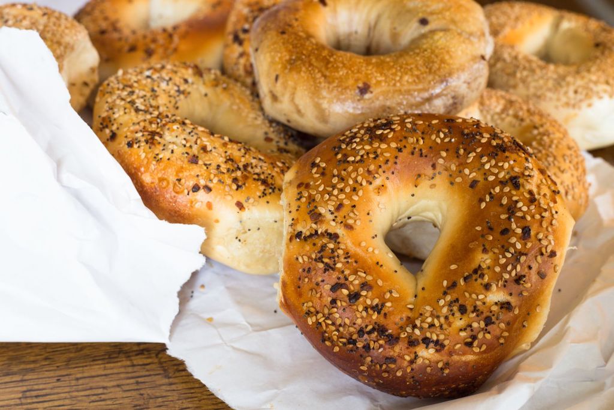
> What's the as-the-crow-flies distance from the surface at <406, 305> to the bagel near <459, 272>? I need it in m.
0.023 m
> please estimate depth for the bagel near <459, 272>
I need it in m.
0.311 m
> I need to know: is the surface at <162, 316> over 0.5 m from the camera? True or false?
false
